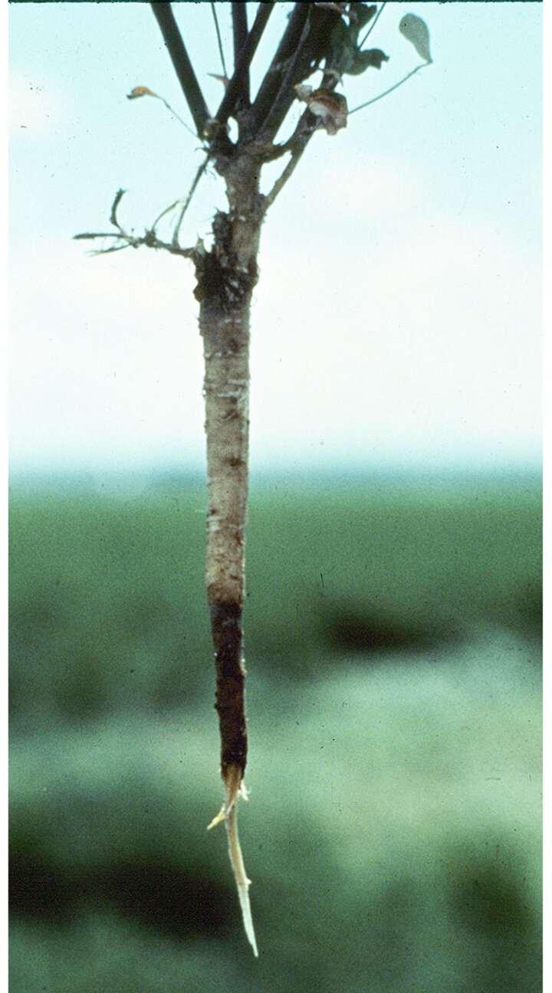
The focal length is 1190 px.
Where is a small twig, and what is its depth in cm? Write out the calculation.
Position in the image: (132, 238)
Opposite edges: (73, 234), (195, 251)
Size in pixels = √((195 − 73)² + (251 − 234)²) = 123 px
Physical size ≈ 3.2 cm
Depth = focal length × physical size ÷ size in pixels = 1190 × 3.2 ÷ 123 = 31.0 cm
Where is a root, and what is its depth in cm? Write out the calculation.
Position in the image: (235, 846)
Opposite edges: (228, 767), (255, 955)
Size in pixels = √((255 − 228)² + (955 − 767)²) = 190 px
Physical size ≈ 5.2 cm
Depth = focal length × physical size ÷ size in pixels = 1190 × 5.2 ÷ 190 = 32.6 cm
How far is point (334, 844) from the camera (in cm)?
33.8
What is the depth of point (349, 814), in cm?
34.4
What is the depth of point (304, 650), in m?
0.396
